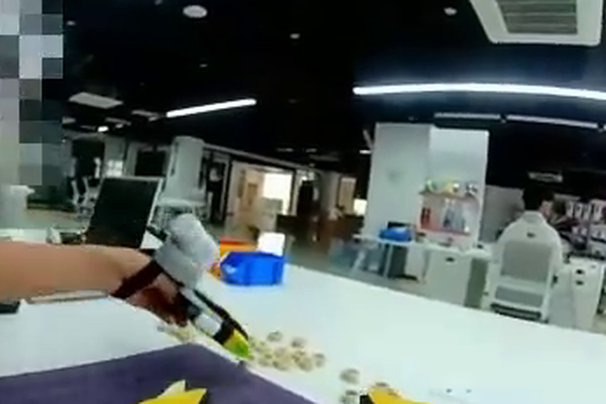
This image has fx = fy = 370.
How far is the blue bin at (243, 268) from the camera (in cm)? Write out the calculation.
True size ≈ 17.7 cm
Edge pixels: (222, 269), (283, 269)
Size in pixels = 283 - 222 = 61 px
Distance from the camera = focal length * true size / size in pixels = 370 * 17.7 / 61 = 107.4 cm
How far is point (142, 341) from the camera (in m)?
0.533
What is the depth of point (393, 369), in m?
0.547
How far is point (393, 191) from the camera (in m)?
5.050
